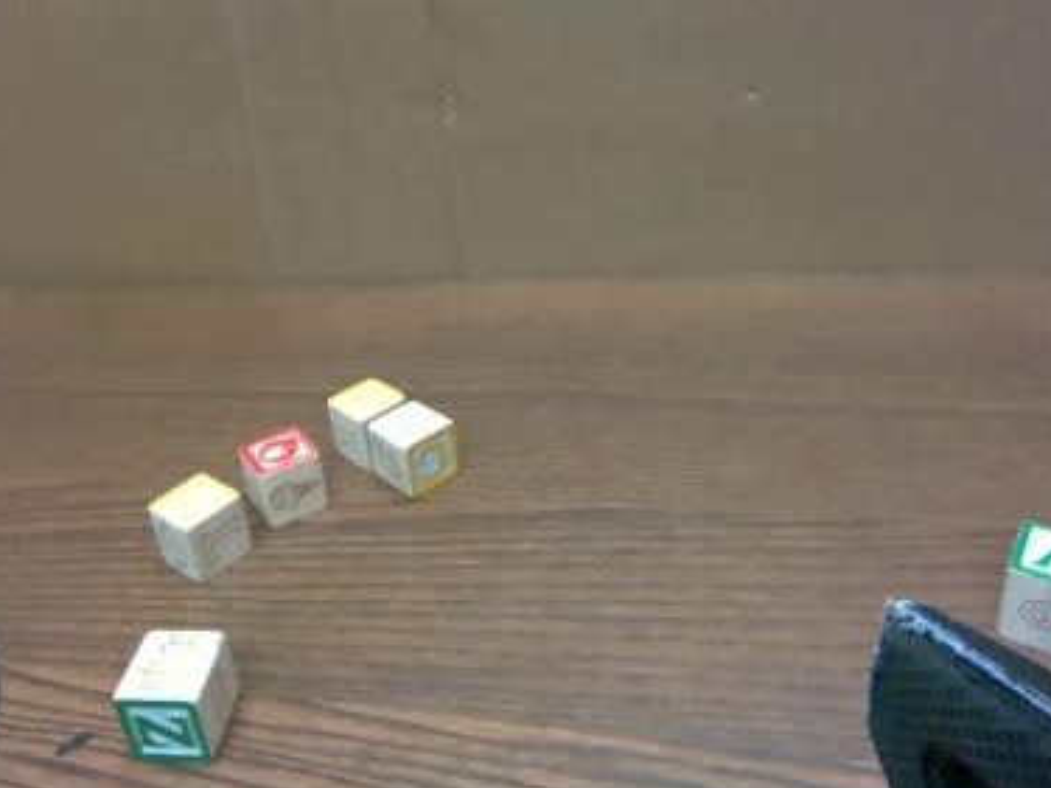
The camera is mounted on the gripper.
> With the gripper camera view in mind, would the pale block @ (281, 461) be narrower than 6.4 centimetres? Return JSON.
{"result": true}
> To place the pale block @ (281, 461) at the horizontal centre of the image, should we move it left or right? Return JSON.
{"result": "right"}
